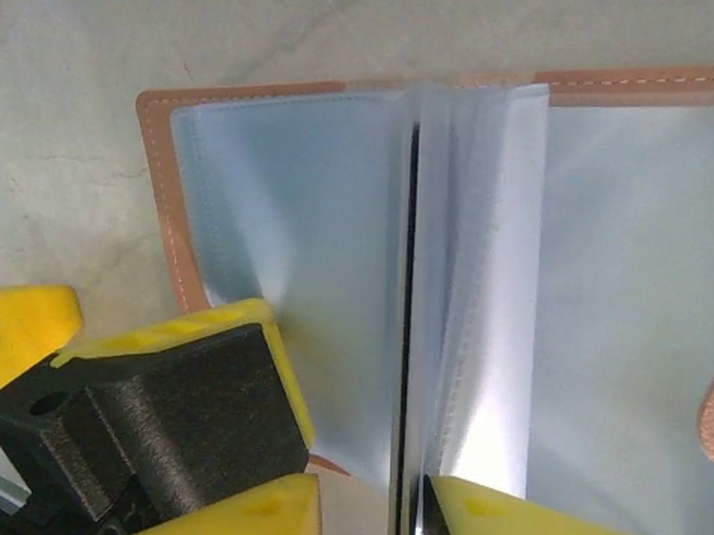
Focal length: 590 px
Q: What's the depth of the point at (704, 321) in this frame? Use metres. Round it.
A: 0.11
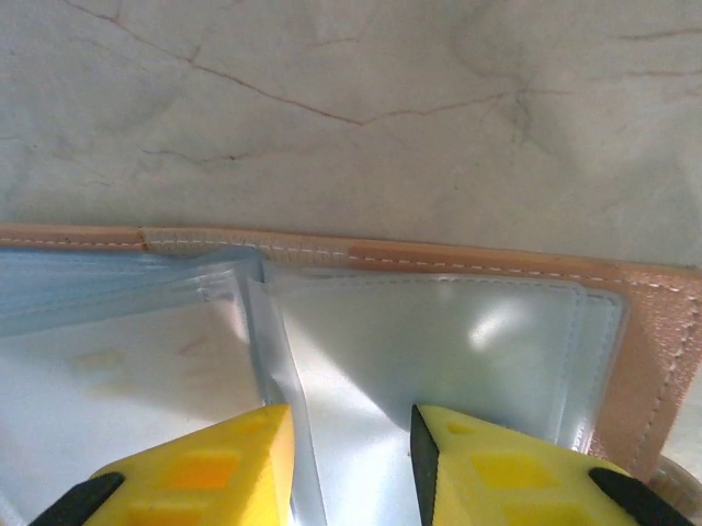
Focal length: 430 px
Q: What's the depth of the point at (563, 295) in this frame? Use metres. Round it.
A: 0.07
